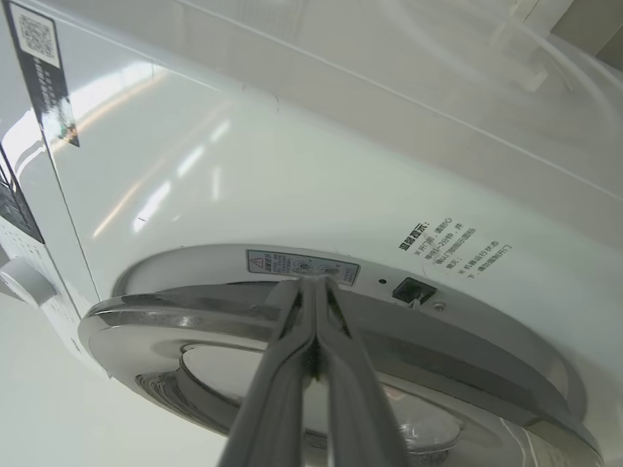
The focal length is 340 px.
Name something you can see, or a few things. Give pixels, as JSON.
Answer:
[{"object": "washing machine", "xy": [277, 154]}, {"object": "small warning label", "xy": [302, 265]}]

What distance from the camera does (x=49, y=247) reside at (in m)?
0.28

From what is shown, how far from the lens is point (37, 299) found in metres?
0.33

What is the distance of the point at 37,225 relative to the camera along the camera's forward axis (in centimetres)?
26.2

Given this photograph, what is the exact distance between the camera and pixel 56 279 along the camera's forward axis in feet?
1.06

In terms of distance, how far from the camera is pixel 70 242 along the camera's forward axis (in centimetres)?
26.2

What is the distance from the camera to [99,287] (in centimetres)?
29.3
